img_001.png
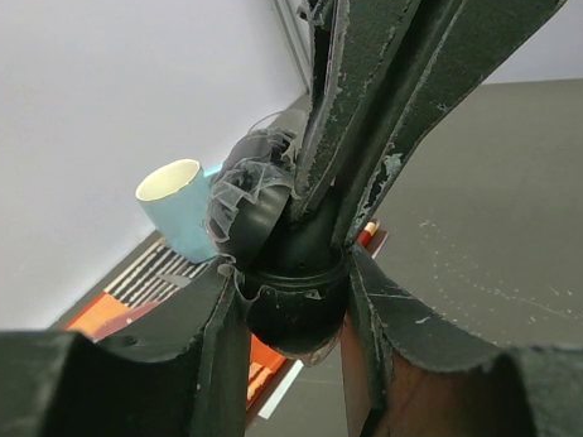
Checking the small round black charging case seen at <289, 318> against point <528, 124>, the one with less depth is the small round black charging case seen at <289, 318>.
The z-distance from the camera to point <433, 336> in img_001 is 8 cm.
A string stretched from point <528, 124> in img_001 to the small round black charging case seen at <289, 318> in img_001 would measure 60 cm.
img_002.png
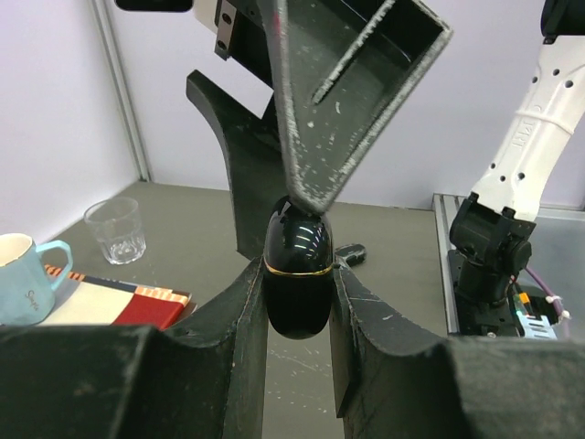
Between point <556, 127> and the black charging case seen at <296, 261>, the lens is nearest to the black charging case seen at <296, 261>.
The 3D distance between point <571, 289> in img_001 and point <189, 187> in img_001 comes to 39 cm.
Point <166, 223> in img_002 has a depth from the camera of 71 cm.
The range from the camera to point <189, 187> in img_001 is 56 cm.
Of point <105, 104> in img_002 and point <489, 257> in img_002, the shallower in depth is point <489, 257> in img_002.
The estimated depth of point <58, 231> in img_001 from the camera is 66 cm.
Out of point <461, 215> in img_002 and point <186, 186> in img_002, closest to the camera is point <461, 215> in img_002.
